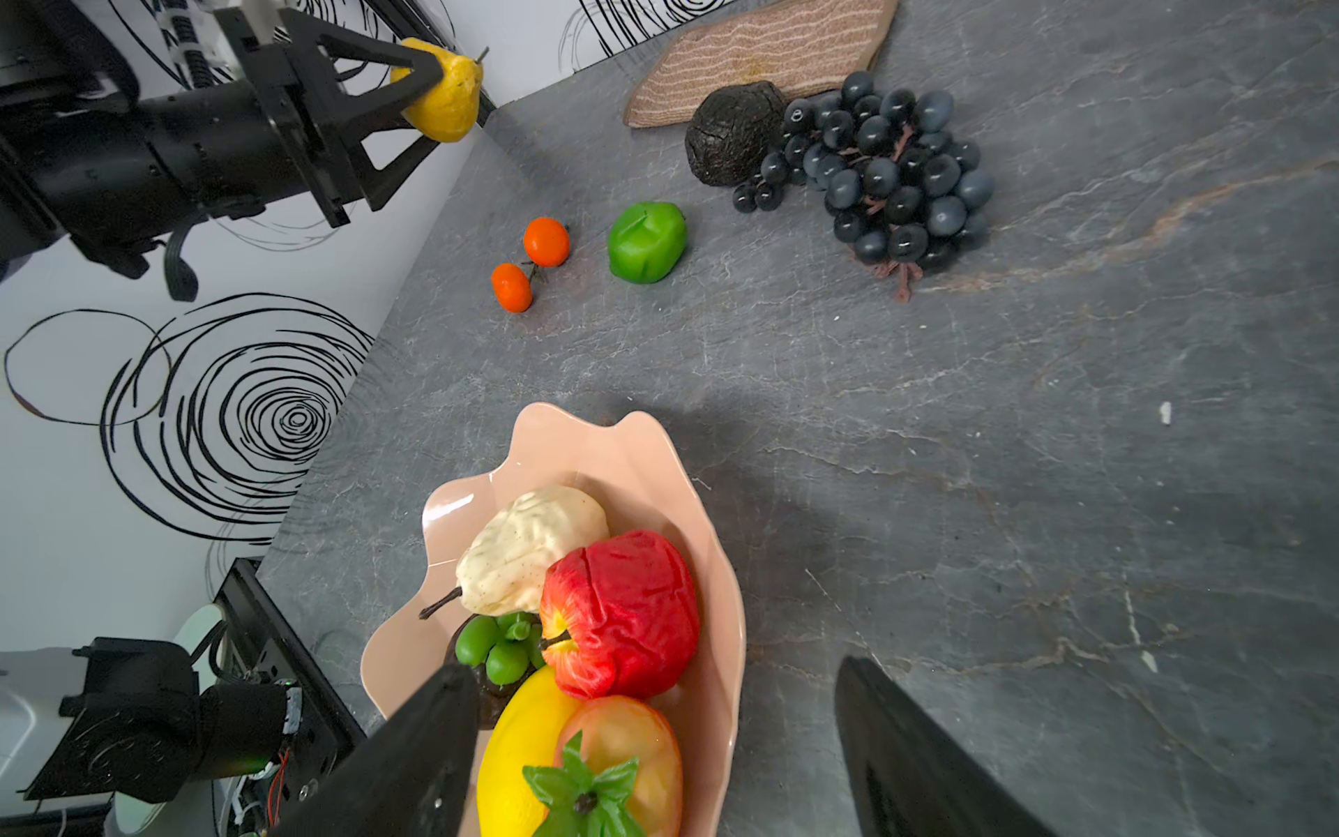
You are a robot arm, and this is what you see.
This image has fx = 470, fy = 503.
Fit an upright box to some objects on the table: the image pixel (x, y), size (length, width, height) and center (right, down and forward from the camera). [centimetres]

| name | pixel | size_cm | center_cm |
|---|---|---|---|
| black grape bunch | [906, 195] | [15.3, 8.3, 5.0] | [11.1, -13.5, 28.2] |

